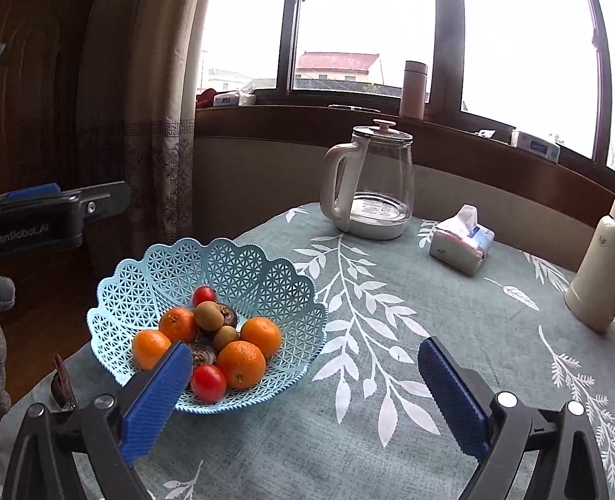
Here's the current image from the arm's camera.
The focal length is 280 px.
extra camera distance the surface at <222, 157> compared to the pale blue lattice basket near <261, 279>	622 millimeters
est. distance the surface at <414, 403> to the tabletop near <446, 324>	126 millimeters
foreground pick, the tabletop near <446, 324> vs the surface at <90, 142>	the tabletop near <446, 324>
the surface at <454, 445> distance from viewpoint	172 millimeters
